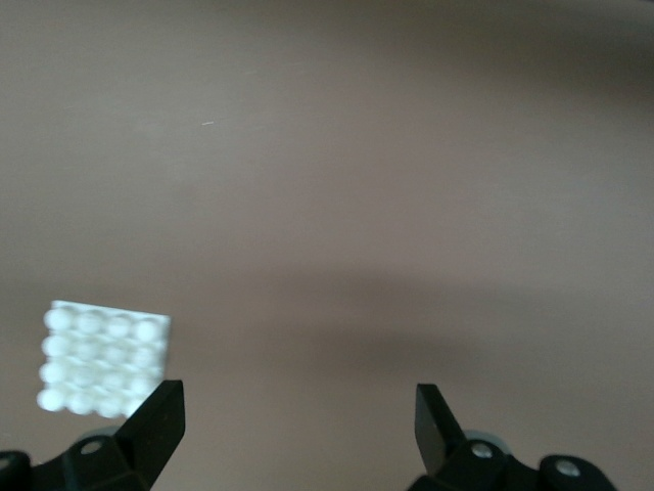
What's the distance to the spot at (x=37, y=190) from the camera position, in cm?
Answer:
about 43.0 centimeters
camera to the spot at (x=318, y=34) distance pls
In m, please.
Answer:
about 0.438 meters
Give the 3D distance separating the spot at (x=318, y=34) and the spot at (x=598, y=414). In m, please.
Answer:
about 0.565 meters
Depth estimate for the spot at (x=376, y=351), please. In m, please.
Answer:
about 0.465 meters
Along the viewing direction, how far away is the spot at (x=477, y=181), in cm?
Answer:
about 45.4 centimeters
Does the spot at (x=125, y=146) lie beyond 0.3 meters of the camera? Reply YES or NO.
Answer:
YES
